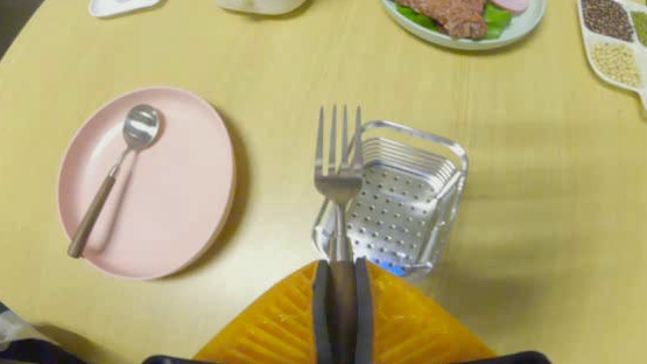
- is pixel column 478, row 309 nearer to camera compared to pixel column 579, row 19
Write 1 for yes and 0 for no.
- 1
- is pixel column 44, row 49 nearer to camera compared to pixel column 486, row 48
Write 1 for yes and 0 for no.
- 0
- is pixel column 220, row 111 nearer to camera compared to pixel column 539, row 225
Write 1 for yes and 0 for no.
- 0
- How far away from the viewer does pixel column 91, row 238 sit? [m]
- 0.342 meters
